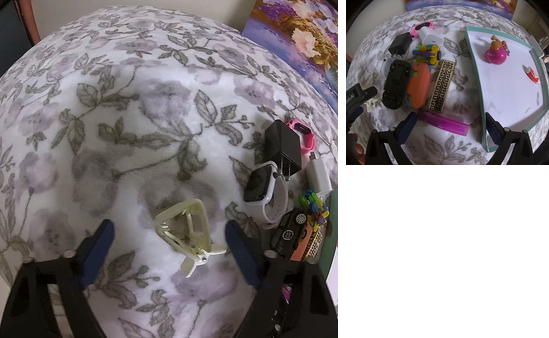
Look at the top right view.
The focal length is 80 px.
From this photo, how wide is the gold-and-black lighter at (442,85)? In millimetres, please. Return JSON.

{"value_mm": 20}

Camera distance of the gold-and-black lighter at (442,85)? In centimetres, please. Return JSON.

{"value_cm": 11.1}

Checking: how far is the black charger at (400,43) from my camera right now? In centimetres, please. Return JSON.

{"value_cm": 11.0}

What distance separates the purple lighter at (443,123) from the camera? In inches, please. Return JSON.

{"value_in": 4.0}

